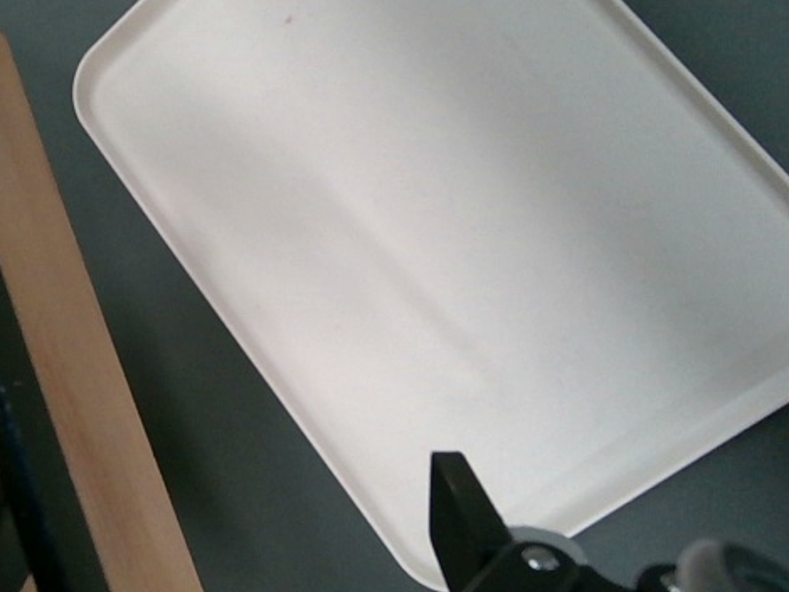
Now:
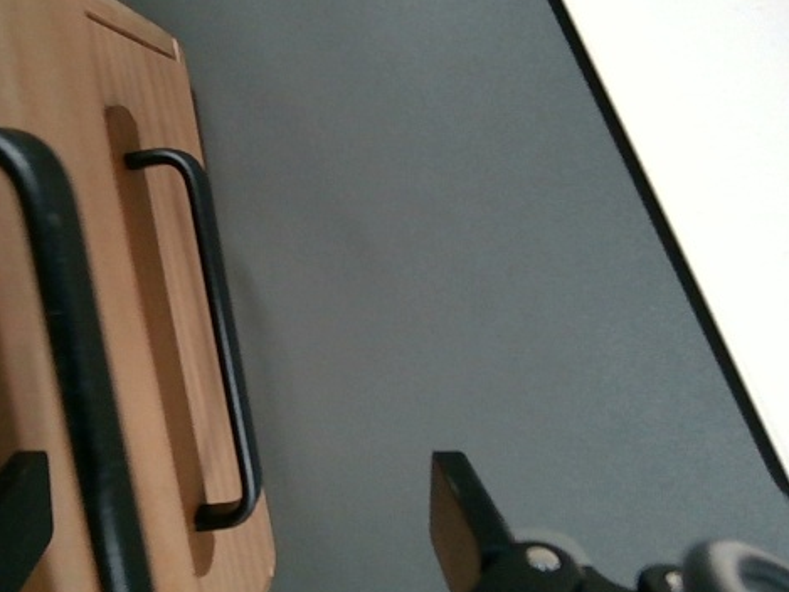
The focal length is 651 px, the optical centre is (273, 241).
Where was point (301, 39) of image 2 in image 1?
out of view
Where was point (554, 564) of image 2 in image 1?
on the gripper
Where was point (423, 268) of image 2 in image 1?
hidden
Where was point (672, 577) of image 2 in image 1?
on the gripper
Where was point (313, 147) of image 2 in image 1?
out of view
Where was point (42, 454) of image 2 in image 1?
on the gripper
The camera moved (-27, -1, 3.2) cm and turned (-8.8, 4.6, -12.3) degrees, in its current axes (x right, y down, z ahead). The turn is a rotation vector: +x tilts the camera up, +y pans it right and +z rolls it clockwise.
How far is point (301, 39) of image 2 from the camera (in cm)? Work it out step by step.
In image 1: out of view, so can't triangulate
Depth by eye ≈ 38.3 cm
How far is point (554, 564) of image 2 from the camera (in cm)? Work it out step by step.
In image 1: it moves with the camera, so can't triangulate
Depth by eye ≈ 9.2 cm
